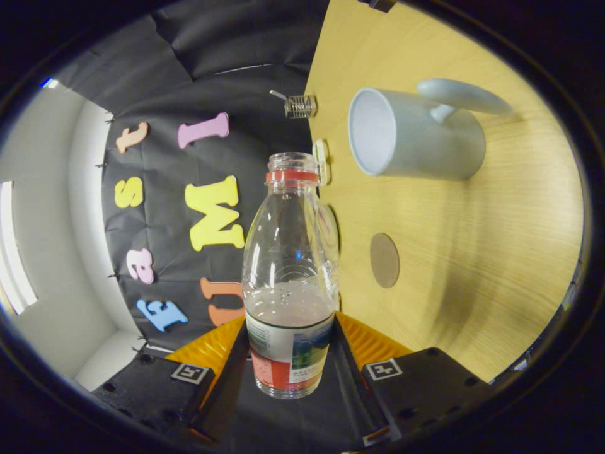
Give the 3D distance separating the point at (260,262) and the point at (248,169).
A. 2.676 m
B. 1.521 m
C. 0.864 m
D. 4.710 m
C
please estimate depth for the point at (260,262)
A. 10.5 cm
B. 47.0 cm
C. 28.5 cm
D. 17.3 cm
A
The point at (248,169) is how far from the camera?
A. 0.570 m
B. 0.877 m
B
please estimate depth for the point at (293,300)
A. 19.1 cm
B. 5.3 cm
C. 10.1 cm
C
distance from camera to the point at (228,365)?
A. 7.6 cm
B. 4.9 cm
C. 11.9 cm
A
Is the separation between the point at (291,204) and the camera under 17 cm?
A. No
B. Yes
B
